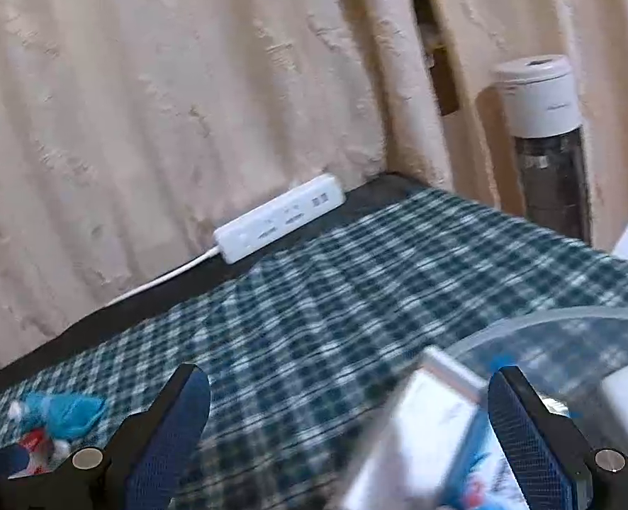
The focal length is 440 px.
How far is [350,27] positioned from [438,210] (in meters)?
0.284

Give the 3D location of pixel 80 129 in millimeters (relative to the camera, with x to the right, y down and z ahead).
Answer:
(-303, -160, 489)

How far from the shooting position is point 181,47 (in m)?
0.496

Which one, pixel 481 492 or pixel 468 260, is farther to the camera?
pixel 468 260

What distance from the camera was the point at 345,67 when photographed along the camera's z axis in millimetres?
566

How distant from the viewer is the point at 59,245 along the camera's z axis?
53.5 cm

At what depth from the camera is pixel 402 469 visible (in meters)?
0.177

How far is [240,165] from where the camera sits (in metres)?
0.582

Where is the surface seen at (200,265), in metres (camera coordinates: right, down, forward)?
(-0.160, 0.015, 0.605)

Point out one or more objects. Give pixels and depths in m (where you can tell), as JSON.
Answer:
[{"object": "white tower appliance", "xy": [541, 141], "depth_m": 0.545}, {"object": "white box", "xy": [424, 445], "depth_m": 0.187}, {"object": "bowl", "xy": [594, 321]}]

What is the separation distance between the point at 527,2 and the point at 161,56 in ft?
1.760

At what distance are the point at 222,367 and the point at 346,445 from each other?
0.531ft

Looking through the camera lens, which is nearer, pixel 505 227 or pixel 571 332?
pixel 571 332

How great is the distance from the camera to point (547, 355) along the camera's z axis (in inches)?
9.76

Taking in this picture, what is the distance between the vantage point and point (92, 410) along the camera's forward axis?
0.364 metres

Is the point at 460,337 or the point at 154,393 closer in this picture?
the point at 460,337

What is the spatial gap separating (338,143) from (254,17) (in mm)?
217

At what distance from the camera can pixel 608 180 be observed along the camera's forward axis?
29.31 inches
